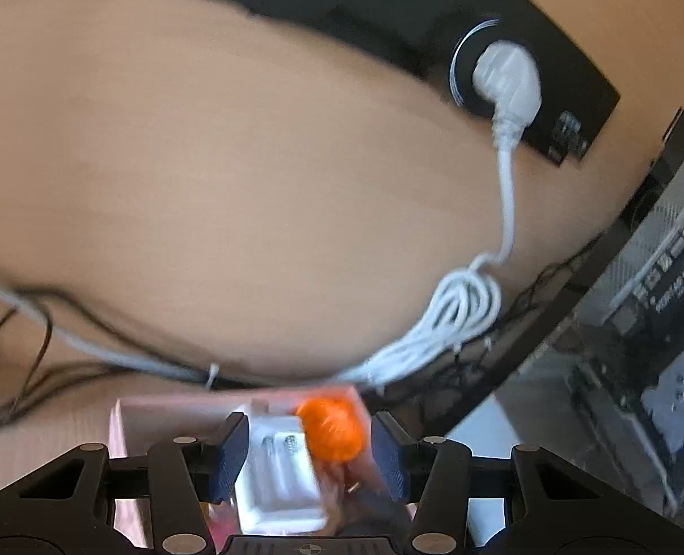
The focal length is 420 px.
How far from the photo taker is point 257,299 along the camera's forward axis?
30.5 centimetres

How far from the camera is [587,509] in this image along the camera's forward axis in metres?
0.062

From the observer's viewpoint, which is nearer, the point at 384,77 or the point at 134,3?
the point at 134,3

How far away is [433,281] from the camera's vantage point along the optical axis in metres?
0.350

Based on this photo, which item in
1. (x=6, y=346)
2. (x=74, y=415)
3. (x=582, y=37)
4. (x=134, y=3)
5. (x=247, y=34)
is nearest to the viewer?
(x=134, y=3)

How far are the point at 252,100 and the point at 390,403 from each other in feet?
0.988

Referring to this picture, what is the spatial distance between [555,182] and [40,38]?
0.363 metres

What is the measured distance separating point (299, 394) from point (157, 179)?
186 millimetres

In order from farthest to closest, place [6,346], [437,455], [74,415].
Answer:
[74,415] > [6,346] > [437,455]

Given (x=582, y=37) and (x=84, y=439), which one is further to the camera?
(x=84, y=439)

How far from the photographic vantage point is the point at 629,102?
27.0 centimetres

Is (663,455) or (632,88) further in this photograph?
(632,88)

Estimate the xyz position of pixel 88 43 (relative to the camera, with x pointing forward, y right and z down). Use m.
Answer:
(0.159, -0.119, -0.119)

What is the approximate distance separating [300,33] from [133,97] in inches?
3.57

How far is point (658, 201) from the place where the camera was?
233 millimetres

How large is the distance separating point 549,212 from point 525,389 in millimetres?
151

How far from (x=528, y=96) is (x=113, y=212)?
0.766 ft

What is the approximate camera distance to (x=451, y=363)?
39.7cm

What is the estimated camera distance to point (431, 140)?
10.30 inches

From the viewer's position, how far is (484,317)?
319 millimetres

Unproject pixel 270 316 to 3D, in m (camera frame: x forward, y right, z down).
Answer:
(0.320, -0.053, 0.029)

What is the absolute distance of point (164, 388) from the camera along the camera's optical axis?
0.324m

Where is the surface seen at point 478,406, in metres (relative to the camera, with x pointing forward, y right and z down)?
(0.356, 0.123, 0.112)
